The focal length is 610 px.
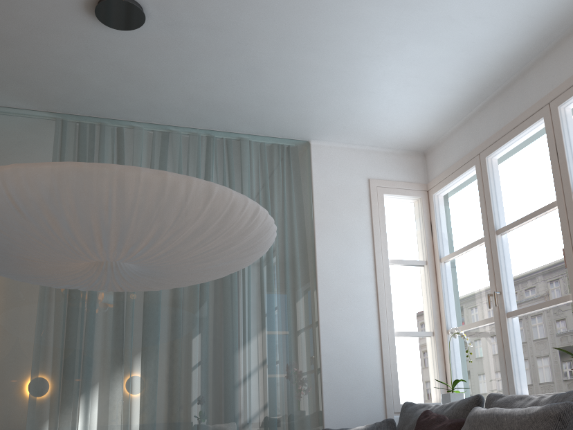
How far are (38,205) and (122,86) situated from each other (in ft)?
6.09

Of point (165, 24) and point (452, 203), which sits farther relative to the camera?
point (452, 203)

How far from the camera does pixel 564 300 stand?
3.23 meters

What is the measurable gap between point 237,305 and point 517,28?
2329 millimetres

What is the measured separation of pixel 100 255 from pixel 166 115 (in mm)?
1921

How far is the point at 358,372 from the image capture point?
4072 mm

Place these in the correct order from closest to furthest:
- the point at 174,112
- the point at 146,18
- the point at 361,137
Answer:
the point at 146,18, the point at 174,112, the point at 361,137

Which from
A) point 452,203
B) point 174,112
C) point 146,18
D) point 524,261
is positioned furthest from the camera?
point 452,203

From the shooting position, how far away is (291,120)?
4257 millimetres

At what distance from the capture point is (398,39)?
341 centimetres

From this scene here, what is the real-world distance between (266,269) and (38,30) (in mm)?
1933

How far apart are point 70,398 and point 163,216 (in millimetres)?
1865

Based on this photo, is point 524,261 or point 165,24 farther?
point 524,261

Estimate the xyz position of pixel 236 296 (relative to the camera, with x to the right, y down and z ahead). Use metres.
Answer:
(-0.33, 0.53, 4.01)

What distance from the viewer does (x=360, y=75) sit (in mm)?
3747

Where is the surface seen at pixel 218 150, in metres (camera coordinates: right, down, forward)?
(-0.47, -0.44, 4.31)

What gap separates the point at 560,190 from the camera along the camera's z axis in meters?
3.32

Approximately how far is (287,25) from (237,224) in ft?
4.44

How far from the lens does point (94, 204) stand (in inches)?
83.3

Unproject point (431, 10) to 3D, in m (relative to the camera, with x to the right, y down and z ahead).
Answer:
(0.74, -1.04, 3.18)

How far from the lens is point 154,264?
2579mm

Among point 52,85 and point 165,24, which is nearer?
point 165,24

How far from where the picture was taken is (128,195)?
83.2 inches
